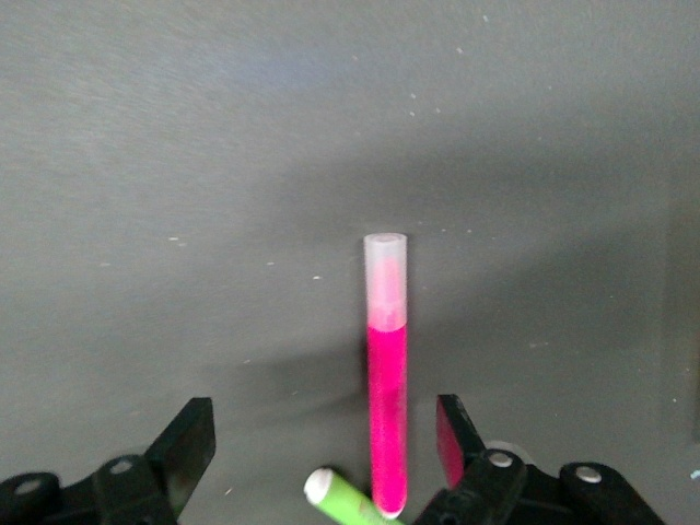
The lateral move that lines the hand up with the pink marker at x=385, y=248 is 1 in right.
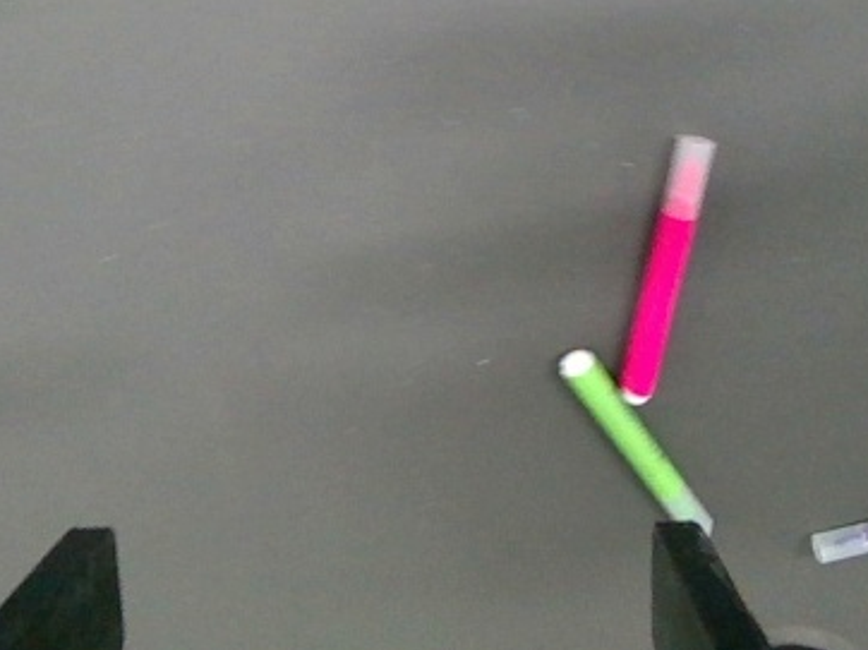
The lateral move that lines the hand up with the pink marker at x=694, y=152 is 5 in right.
